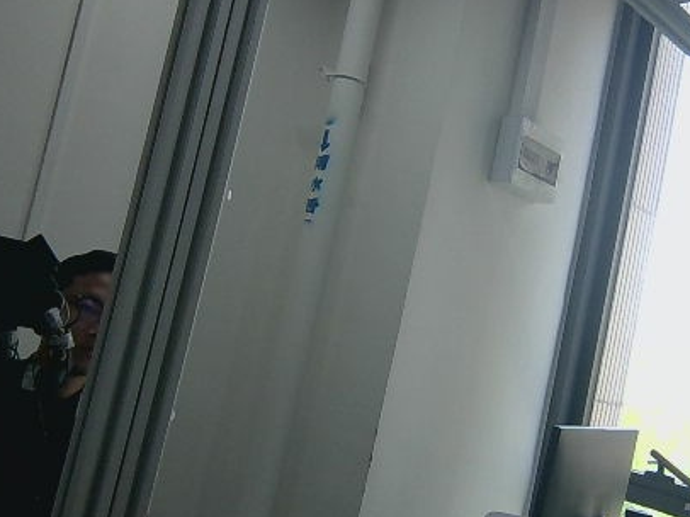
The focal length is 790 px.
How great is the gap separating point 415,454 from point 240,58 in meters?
2.176

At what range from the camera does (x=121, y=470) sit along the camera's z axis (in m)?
0.573

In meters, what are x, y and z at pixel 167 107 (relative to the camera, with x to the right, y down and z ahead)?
(-0.133, -0.113, 0.606)

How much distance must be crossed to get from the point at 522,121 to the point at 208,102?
88.12 inches

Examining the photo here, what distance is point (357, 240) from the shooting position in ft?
8.855

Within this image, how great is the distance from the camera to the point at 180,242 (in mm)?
603

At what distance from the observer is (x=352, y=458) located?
8.393 feet

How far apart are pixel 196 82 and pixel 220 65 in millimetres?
24

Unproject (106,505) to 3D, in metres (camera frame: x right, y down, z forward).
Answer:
(-0.170, 0.177, 0.569)

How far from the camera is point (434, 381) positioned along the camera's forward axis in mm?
2661

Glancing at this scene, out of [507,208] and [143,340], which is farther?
[507,208]

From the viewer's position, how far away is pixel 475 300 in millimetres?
2774

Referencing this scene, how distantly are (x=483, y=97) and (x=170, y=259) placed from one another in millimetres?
2230

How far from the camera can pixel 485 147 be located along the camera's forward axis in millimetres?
2715

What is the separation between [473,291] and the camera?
2761 millimetres

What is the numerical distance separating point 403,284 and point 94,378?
1.988 m

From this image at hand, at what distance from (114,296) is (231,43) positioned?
214 millimetres

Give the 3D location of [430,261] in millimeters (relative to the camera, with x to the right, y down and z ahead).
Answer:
(282, 9, 2584)

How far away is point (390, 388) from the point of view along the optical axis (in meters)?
2.505
